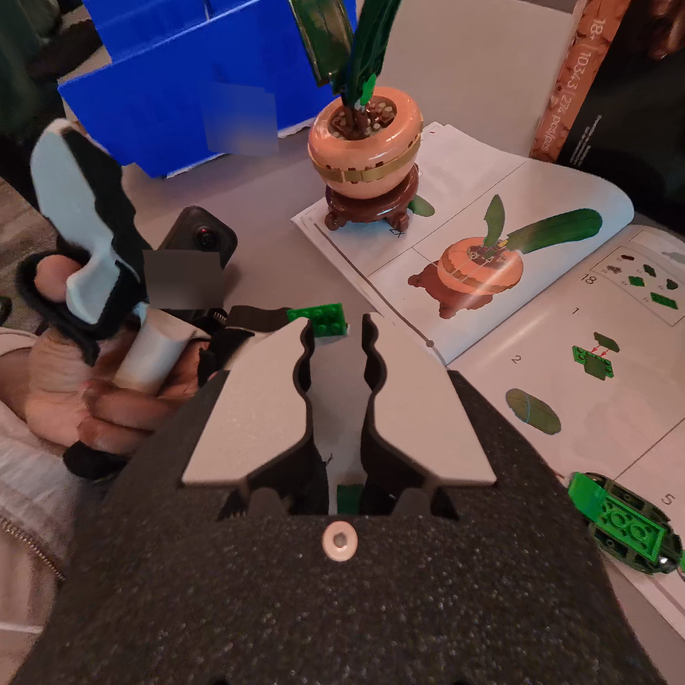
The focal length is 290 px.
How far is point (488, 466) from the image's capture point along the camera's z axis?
0.065 metres

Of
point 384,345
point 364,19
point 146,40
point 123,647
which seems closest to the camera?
point 123,647

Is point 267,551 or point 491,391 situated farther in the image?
point 491,391

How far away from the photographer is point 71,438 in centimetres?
16.8

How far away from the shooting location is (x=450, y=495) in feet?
0.197

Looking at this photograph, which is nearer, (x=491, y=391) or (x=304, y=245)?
(x=491, y=391)

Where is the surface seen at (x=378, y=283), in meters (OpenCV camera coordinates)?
(0.028, -0.046, 0.226)

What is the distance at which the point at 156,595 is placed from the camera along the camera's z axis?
4.3cm

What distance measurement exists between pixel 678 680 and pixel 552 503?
0.156 metres

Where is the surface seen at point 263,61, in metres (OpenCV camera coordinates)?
(-0.075, -0.267, 0.273)

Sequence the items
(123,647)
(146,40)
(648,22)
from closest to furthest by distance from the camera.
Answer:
(123,647), (648,22), (146,40)

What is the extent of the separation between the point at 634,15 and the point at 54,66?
0.844 metres

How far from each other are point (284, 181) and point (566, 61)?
0.236 metres

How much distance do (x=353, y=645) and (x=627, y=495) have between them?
0.574ft

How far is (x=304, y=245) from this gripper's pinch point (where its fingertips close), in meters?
0.143

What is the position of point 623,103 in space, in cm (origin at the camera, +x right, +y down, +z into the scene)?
(17.5, -14.8, 17.8)

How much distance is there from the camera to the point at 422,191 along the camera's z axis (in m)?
0.255

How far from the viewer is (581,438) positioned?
159 millimetres

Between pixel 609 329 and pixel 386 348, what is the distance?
0.165 m

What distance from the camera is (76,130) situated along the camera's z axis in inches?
3.16

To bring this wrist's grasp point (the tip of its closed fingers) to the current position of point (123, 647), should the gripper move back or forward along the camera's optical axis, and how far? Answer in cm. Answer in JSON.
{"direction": "back", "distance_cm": 10.5}

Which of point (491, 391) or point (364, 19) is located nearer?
point (364, 19)

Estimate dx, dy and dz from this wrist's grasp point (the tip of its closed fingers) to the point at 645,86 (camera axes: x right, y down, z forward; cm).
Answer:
(17.7, -13.8, 2.3)

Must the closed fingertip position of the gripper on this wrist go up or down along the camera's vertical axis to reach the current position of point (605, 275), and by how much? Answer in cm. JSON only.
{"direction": "up", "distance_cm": 3.3}

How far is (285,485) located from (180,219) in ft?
0.723

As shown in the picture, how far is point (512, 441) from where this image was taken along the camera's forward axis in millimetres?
71

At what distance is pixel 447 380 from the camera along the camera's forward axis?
0.090m
